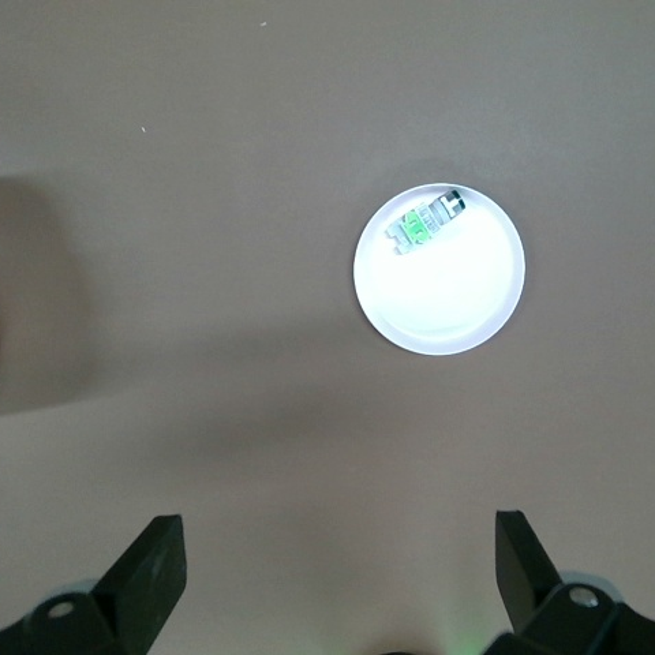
Query: How far past the fingertips, in the pointing direction, is the green switch near (425,223)? Reply in plain English.
Result: Around 41.0 cm to go.
Query: By how much, and which way, is the plate near (448,294) off to the side of the gripper? Reply in plain English.
Result: 9.6 cm to the right to line up with the plate near (448,294).
Query: Give the horizontal offset in the image from the fingertips to the green switch near (425,223). Reply in plain English.
Result: 6.7 cm to the right, roughly.
Query: By how much should the gripper move forward to bring its tips level with the plate near (448,294)? Reply in plain English.
Result: About 43.6 cm along the axis.
